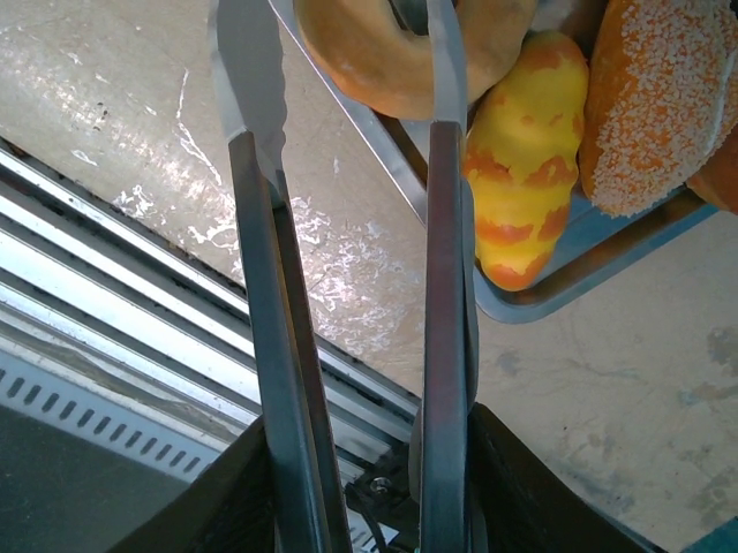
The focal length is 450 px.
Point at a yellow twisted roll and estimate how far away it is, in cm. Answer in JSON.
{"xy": [525, 173], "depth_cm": 20.9}
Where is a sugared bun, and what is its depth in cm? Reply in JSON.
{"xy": [657, 104], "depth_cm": 19.0}
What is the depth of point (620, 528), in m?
0.418
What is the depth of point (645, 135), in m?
0.197
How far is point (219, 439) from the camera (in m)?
0.311
